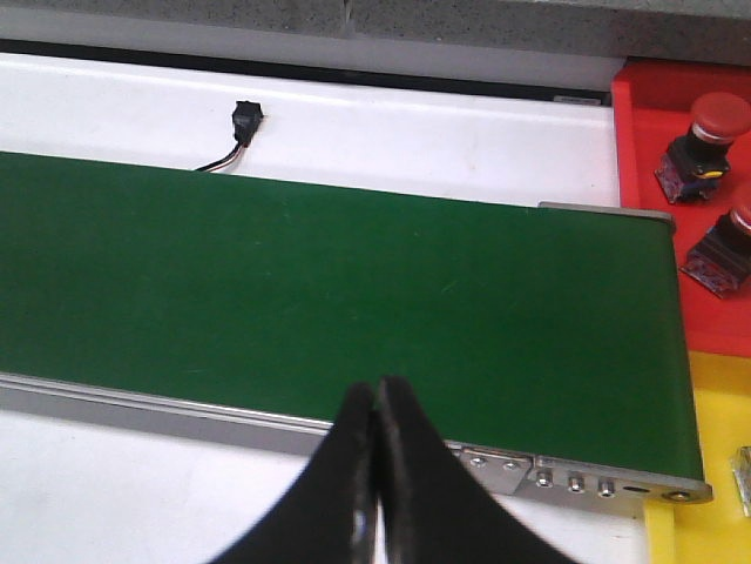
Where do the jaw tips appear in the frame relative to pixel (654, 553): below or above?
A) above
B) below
A
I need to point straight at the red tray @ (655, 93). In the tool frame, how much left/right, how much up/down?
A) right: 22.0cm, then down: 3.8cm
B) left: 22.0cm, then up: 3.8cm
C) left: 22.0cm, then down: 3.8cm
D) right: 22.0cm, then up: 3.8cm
D
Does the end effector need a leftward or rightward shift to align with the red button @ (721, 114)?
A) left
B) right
B
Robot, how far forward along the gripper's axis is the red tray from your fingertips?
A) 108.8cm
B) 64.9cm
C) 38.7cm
C
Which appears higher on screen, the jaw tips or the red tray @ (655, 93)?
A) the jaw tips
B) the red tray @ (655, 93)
B
